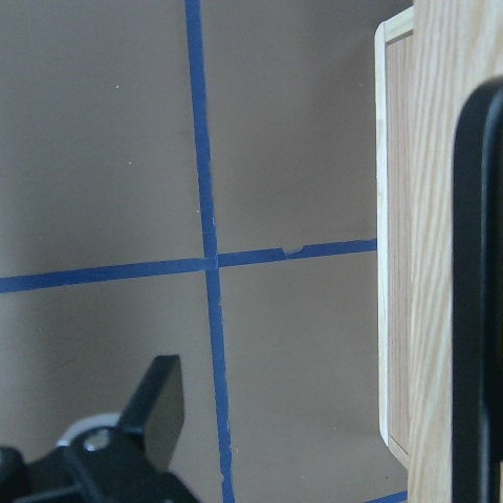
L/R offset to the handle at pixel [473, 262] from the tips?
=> 3.5 cm to the right
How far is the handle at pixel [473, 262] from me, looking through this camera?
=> 12.4 cm
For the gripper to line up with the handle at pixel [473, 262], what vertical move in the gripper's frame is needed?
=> 4.2 cm up
